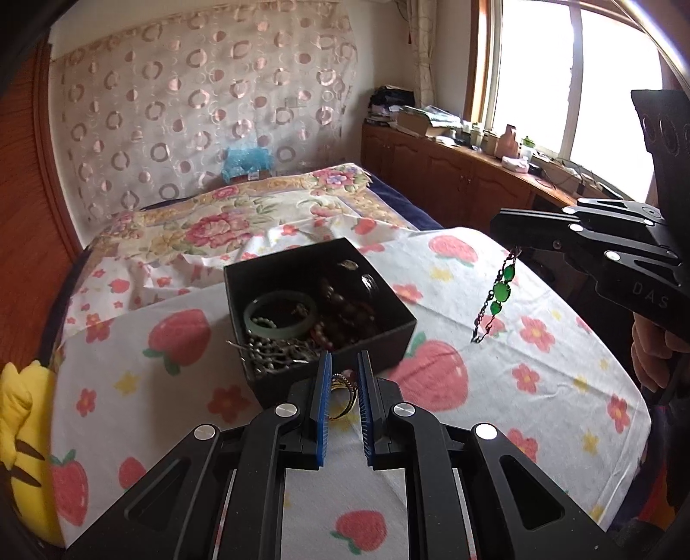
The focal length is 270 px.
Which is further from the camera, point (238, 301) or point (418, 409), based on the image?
point (238, 301)

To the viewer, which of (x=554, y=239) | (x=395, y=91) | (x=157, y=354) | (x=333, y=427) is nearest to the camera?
(x=554, y=239)

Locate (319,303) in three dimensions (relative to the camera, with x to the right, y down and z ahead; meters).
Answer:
(-0.024, 0.010, 0.258)

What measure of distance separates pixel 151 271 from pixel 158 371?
26.72 inches

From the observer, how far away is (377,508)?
136 millimetres

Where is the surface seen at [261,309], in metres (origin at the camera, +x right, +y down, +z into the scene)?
(-0.084, 0.016, 0.259)

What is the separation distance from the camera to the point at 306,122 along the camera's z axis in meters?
1.695

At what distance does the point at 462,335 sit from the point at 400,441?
211mm

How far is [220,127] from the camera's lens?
4.774 feet

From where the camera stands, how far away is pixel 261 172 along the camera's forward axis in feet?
5.372

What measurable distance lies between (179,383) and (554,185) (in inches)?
67.75

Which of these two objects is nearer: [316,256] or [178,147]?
[316,256]

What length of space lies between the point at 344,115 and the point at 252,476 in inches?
89.21

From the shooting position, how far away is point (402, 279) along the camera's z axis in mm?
314

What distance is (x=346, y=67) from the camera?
149.0 cm

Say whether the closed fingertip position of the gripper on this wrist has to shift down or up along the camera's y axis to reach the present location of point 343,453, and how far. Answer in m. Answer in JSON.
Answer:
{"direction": "down", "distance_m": 0.081}

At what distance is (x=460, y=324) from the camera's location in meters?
0.265

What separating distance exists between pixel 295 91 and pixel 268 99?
8.10 inches

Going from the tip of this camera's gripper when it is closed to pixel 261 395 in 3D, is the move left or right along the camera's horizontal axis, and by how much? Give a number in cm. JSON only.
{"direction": "left", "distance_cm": 5.6}

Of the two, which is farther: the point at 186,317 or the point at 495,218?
the point at 186,317

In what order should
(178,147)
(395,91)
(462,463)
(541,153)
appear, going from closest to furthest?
(462,463) < (541,153) < (178,147) < (395,91)

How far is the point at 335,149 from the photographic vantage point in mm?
1937

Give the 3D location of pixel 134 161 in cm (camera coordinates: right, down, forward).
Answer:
(-146.3, -91.6, 123.9)

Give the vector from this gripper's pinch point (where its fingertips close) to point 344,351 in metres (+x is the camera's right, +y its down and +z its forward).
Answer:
(0.000, 0.003, 0.040)

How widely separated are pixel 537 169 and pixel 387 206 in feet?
3.152

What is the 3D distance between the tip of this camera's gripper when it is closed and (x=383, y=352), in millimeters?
72

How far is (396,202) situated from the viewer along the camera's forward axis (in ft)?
3.698
